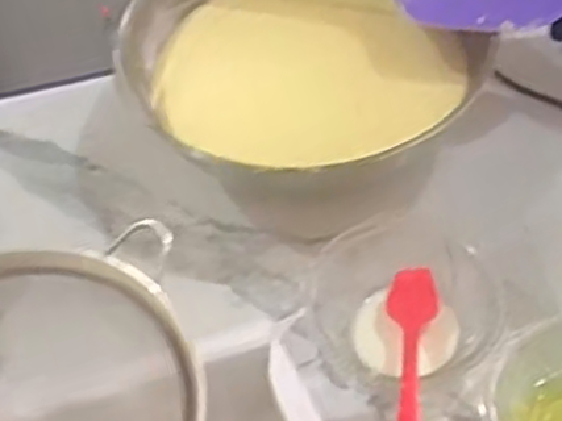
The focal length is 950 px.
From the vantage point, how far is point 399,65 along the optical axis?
69.4cm

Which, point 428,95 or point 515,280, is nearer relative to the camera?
point 515,280

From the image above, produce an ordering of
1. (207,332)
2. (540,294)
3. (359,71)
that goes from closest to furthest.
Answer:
(540,294)
(207,332)
(359,71)

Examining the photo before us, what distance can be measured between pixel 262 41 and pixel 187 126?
3.77 inches

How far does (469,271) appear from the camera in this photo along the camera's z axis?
0.592m

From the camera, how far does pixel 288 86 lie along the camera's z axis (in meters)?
0.704

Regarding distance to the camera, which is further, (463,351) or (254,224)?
(254,224)

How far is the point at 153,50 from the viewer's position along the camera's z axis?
70.9cm

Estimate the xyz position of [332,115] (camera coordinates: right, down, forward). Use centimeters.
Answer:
(3.7, -6.8, 68.6)

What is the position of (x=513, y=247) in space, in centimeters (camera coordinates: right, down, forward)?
(14.3, 2.3, 57.4)

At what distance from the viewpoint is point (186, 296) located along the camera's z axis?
2.129 ft

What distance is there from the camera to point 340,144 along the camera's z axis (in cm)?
67.4

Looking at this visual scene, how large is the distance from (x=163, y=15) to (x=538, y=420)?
0.392 m

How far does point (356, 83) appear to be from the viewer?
69.3 centimetres

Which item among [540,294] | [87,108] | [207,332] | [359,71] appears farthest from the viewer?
[87,108]

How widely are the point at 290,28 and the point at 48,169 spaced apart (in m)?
0.212

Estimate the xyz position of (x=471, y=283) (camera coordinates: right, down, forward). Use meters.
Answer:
(0.120, 0.046, 0.591)

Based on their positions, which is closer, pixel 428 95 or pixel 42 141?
pixel 428 95

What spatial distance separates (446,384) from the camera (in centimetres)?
57.7

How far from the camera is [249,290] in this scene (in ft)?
2.119

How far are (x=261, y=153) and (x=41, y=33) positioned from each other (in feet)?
3.996

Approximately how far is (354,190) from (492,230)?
0.409ft

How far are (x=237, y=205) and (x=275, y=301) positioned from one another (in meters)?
0.091
